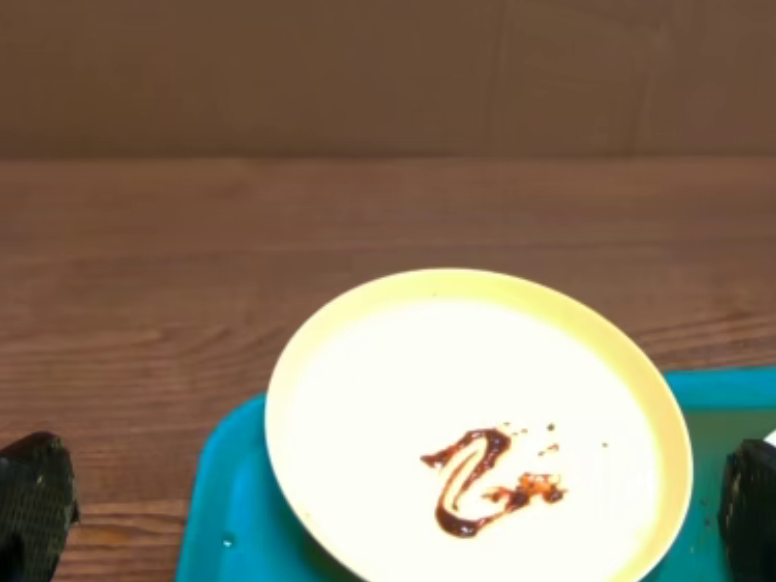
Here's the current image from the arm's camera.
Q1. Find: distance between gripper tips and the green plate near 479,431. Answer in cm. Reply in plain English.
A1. 22.3 centimeters from the fingertips.

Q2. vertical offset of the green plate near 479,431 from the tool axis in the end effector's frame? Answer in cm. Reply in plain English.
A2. It's 14.5 centimeters down.

